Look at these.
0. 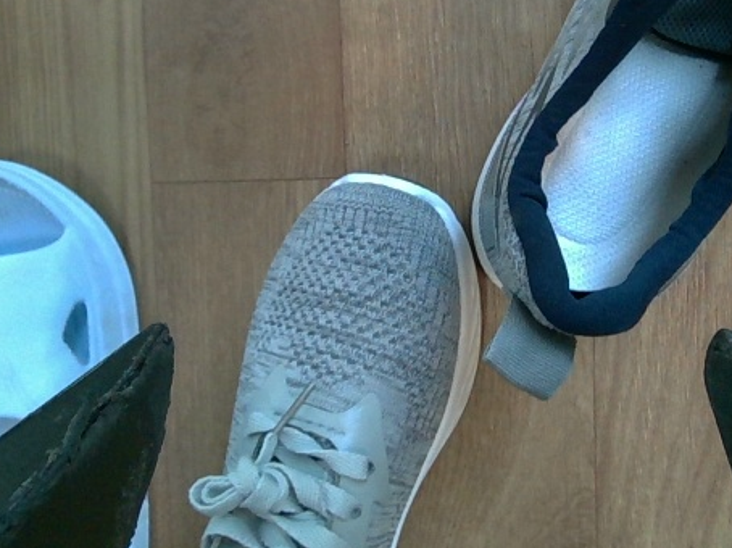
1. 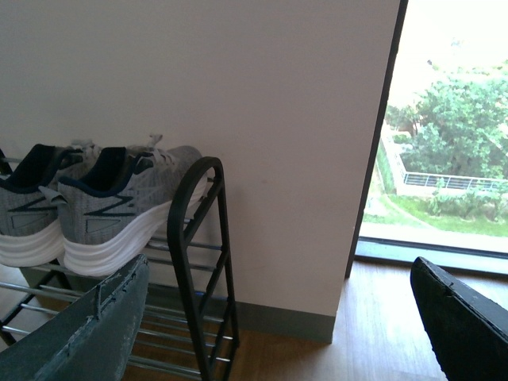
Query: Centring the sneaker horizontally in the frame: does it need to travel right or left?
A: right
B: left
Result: A
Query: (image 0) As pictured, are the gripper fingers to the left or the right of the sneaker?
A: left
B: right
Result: A
